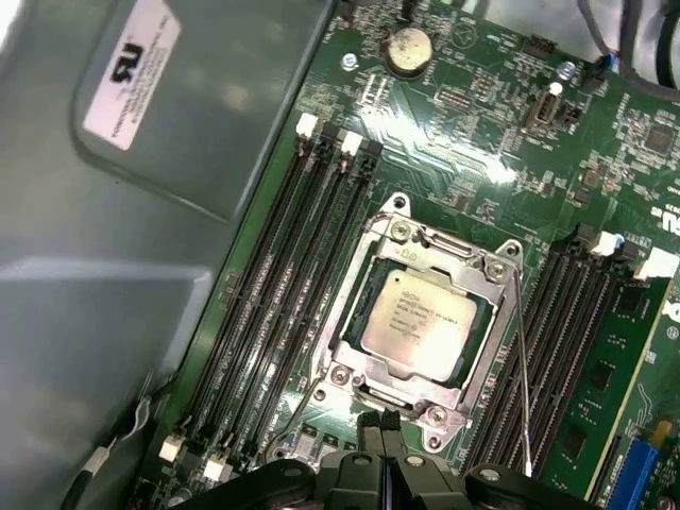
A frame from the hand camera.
1. Calculate the distance from the coin battery located at (409,48) to the green module located at (601,392). In centimeters, please. Just the number.
16.8
2. Depth of the coin battery from the viewer? In centimeters, please. Just the number.
18.8
3. Determine the physical width of the coin battery. In centimeters, please. Just the number.
2.1
4. Please report the distance between the lens and the cpu cover. In centimeters, please. Just the number.
18.2
